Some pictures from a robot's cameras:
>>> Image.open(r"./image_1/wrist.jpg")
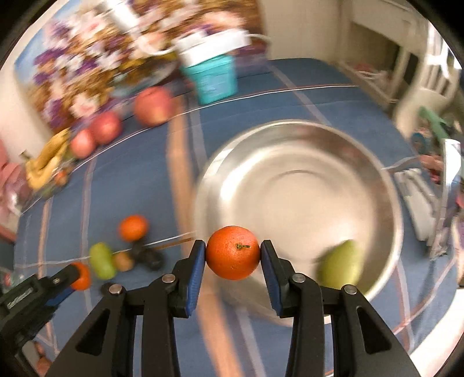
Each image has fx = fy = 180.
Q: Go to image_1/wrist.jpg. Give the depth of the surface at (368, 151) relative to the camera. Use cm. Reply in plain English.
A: That's 17.3cm.
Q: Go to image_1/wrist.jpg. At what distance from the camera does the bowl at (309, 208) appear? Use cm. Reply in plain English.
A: Maybe 19.3cm.
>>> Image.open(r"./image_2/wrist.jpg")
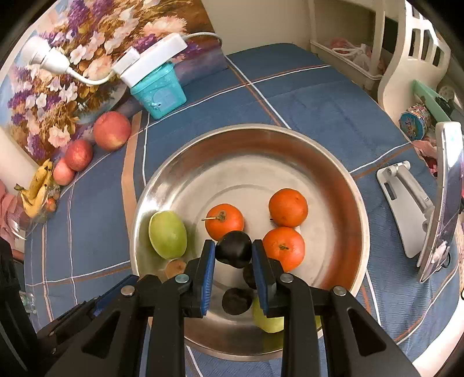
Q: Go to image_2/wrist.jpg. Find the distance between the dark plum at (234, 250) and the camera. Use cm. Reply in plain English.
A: The depth is 11.7cm.
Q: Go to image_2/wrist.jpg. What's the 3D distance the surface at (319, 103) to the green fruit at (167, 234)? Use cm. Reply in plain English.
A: roughly 26.6cm
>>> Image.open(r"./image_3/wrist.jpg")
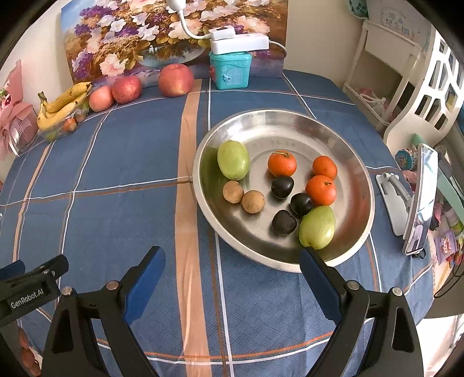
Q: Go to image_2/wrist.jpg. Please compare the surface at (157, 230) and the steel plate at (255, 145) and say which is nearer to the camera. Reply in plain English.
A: The nearer one is the surface at (157, 230).
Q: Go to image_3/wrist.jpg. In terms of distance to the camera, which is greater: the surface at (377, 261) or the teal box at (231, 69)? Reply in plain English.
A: Looks like the teal box at (231, 69).
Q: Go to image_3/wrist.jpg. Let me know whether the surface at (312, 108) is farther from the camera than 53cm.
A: no
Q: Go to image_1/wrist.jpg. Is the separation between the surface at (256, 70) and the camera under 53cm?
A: yes
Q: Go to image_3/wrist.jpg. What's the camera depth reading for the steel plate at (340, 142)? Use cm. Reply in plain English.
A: Around 22.4cm.
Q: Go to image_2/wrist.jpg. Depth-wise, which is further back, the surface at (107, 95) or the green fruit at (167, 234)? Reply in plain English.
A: That's the surface at (107, 95).
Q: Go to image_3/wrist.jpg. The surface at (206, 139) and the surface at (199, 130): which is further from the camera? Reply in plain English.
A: That's the surface at (199, 130).
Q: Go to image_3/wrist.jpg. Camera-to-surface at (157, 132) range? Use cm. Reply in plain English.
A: Roughly 26.0cm.
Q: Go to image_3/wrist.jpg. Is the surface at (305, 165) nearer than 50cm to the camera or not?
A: yes
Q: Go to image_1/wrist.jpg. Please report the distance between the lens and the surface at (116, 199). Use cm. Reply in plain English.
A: Estimated at 24.1cm.
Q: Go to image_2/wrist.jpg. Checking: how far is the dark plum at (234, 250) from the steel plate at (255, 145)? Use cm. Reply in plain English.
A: It comes to 12.3cm.
